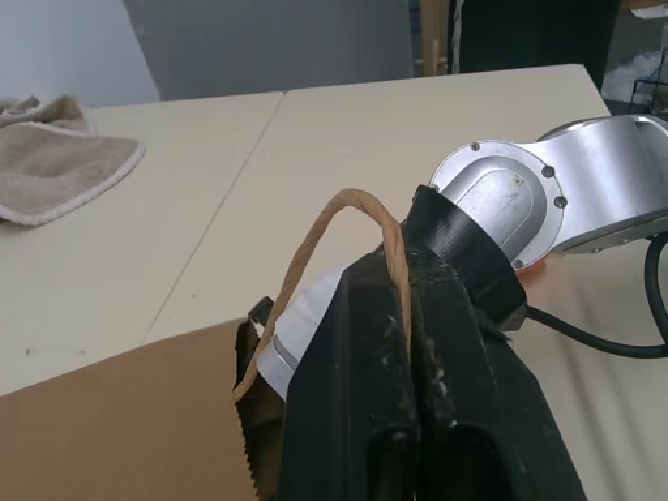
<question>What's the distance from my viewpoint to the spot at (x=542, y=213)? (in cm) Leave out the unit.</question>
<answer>19.8</answer>
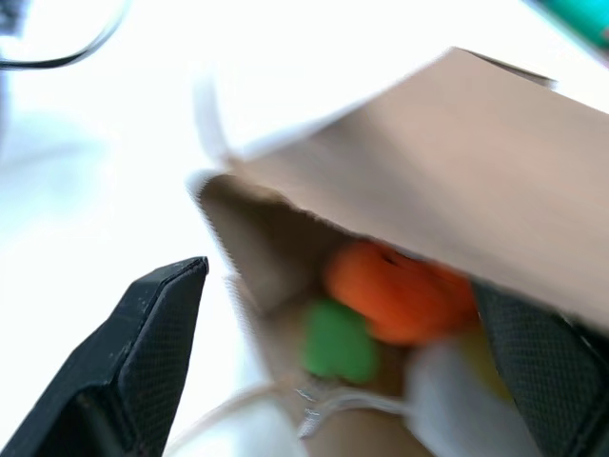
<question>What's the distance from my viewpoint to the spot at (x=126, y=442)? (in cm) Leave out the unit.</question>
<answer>6.0</answer>
